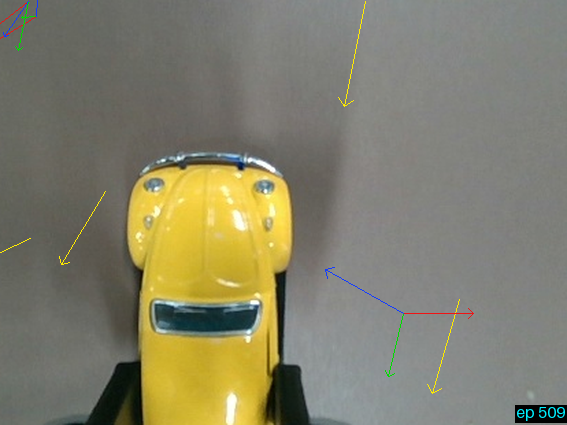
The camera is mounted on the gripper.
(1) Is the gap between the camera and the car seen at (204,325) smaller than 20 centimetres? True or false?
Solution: true
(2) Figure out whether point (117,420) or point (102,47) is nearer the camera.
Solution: point (117,420)
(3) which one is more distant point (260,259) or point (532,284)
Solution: point (532,284)
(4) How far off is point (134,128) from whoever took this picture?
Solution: 15.7 centimetres
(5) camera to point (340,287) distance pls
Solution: 17.5 centimetres
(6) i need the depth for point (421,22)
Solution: 16.0 centimetres
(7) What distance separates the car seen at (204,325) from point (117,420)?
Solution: 3.1 centimetres
